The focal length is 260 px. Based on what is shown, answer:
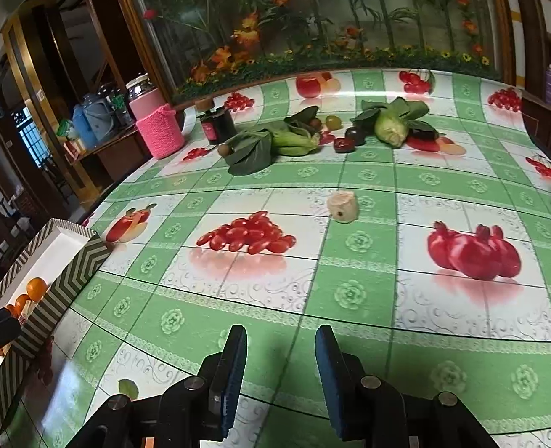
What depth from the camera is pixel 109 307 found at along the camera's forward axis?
0.21 m

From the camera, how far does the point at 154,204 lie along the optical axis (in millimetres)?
342

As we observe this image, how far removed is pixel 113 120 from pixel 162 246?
1.56m

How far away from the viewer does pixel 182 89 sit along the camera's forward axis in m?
1.30

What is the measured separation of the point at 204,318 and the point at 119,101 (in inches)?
68.11

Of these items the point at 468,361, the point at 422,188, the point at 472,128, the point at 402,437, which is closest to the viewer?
the point at 402,437

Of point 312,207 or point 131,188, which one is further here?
point 131,188

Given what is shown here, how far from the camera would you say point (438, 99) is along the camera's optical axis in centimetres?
37.7

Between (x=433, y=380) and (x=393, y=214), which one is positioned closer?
(x=433, y=380)

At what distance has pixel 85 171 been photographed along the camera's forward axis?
167.5 cm

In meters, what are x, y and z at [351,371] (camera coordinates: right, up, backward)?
(0.027, -0.051, -0.079)

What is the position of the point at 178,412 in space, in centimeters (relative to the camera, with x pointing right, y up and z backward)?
(-2.8, -5.1, -5.5)

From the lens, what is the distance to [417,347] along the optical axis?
121 millimetres

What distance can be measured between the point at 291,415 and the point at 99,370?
16.2 cm

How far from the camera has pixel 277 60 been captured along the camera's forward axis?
111.3 cm

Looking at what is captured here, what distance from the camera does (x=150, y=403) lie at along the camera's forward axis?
0.06 metres

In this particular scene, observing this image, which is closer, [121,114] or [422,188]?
[422,188]

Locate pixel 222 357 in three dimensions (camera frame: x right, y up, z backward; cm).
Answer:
(-2.0, -4.9, -8.7)

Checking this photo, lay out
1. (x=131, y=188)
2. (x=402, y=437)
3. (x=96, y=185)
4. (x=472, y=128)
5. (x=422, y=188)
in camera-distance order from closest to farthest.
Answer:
(x=402, y=437) < (x=422, y=188) < (x=472, y=128) < (x=131, y=188) < (x=96, y=185)

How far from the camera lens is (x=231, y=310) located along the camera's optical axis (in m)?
0.17

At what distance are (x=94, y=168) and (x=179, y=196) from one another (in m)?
1.99

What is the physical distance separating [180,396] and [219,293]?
0.13 metres

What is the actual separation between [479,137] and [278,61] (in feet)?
3.58
